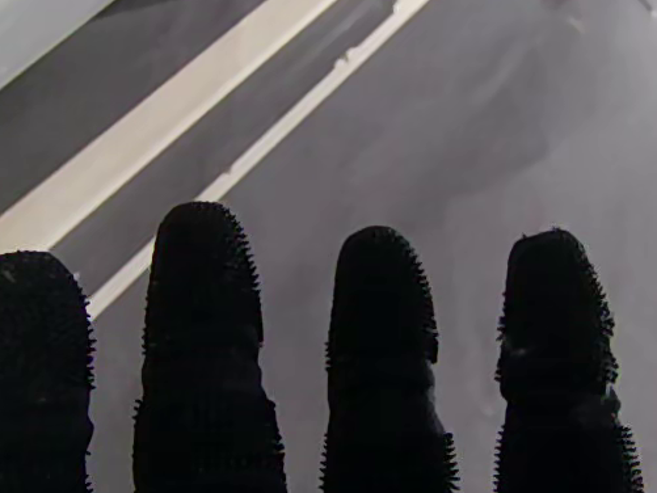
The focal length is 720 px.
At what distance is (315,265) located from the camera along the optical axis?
64.5cm

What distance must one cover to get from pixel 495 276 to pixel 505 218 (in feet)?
0.21

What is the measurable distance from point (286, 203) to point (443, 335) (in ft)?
0.66

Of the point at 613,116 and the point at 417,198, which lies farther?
the point at 613,116

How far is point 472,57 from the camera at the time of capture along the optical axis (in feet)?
2.44

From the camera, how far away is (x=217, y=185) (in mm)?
616

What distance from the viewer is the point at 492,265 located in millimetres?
726

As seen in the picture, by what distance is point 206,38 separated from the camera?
627 millimetres

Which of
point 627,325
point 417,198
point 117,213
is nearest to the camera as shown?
point 117,213

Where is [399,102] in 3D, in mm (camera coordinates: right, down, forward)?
(72, -141, 700)

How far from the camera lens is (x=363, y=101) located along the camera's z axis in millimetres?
685

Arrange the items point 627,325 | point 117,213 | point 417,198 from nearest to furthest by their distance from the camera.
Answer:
point 117,213 < point 417,198 < point 627,325

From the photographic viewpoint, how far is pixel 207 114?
24.42 inches

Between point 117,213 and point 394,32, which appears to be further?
point 394,32

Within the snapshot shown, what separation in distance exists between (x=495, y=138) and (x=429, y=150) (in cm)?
8.6

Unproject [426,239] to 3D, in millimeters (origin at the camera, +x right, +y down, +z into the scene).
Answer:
(98, -7, 696)

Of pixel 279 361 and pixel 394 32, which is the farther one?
pixel 394 32

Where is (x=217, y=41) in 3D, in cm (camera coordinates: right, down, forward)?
(-9.4, -17.8, 63.1)

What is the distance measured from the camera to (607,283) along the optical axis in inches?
31.06

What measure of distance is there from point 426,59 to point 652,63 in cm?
33.8

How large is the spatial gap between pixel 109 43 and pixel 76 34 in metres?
0.03

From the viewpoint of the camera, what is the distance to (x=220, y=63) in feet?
2.07

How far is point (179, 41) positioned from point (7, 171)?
0.573 ft
